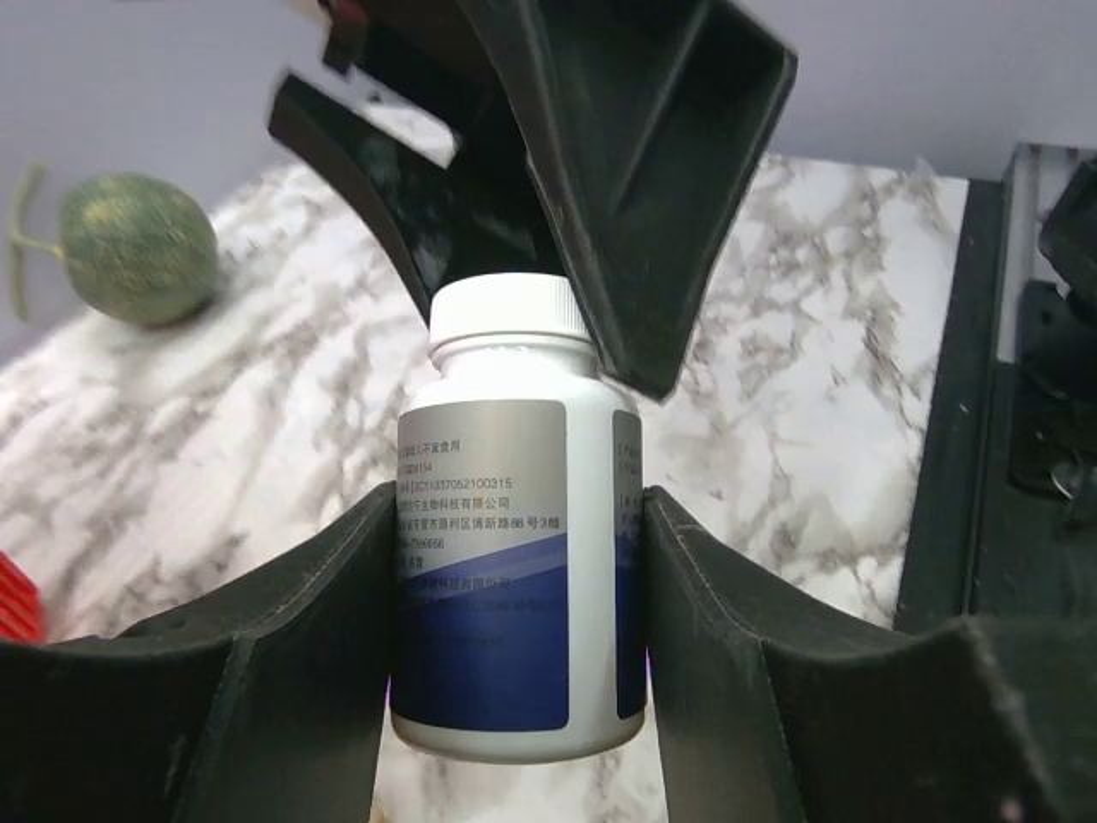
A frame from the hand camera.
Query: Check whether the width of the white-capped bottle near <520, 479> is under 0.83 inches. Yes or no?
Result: No
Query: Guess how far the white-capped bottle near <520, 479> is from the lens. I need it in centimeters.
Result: 11.4 centimeters
